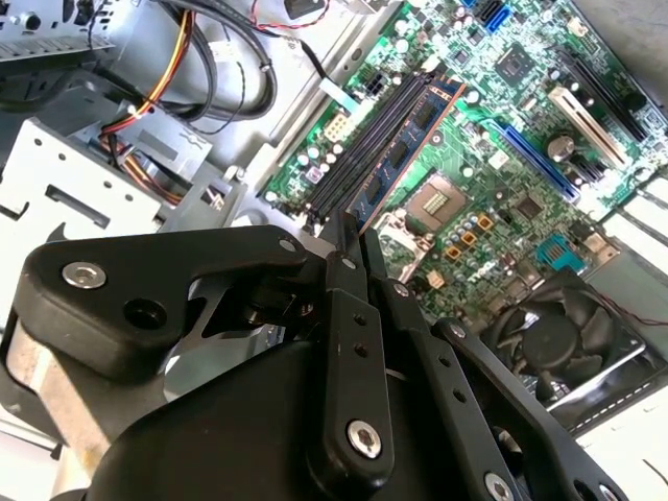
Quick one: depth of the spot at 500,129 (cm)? 31.5
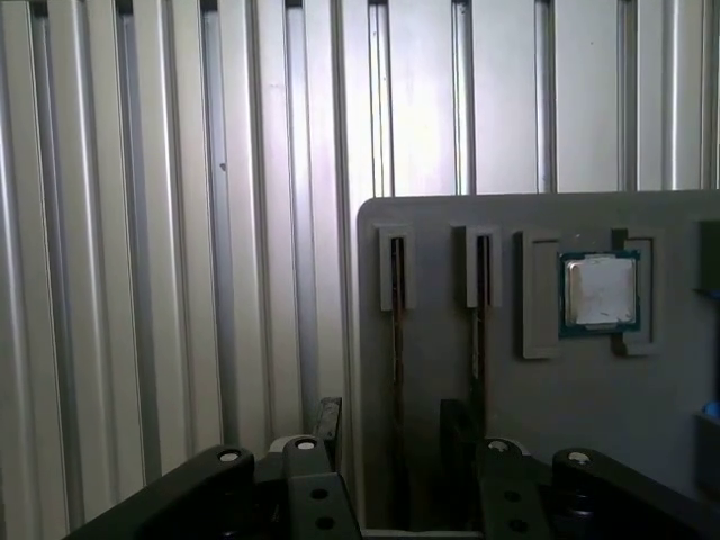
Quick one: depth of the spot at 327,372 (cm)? 21.7
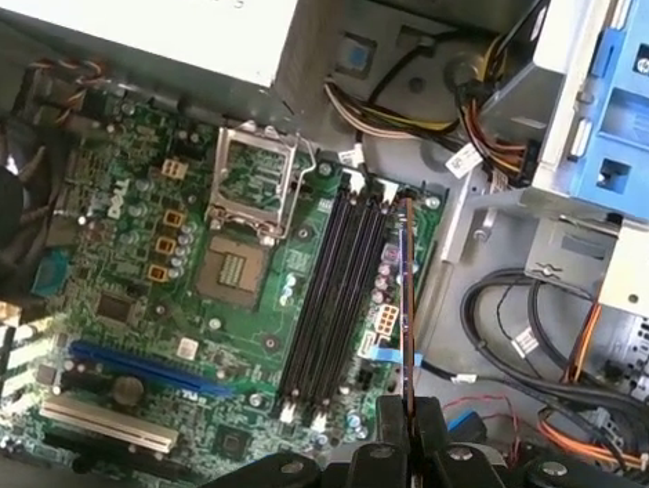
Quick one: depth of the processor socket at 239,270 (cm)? 35.9
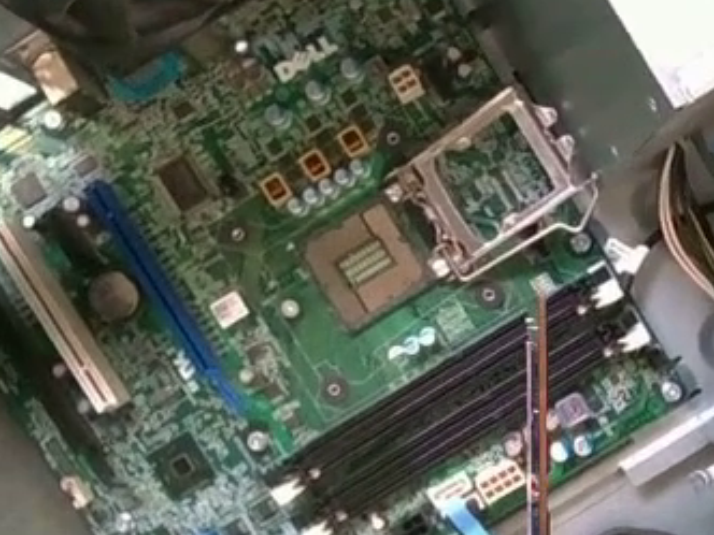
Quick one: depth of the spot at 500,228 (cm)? 34.7
